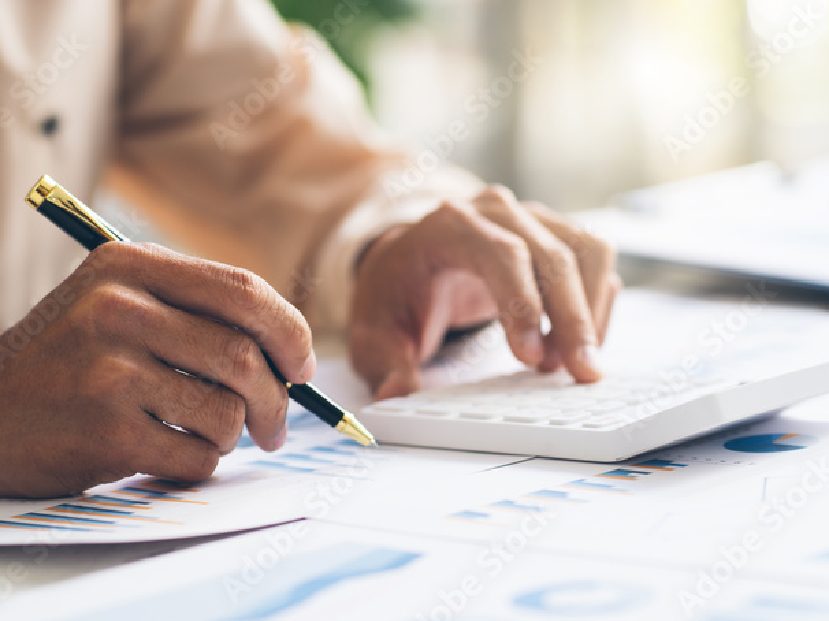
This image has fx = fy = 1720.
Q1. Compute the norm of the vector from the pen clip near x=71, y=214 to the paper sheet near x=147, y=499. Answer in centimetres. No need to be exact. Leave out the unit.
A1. 10

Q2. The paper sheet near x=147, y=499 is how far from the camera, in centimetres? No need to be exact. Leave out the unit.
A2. 54

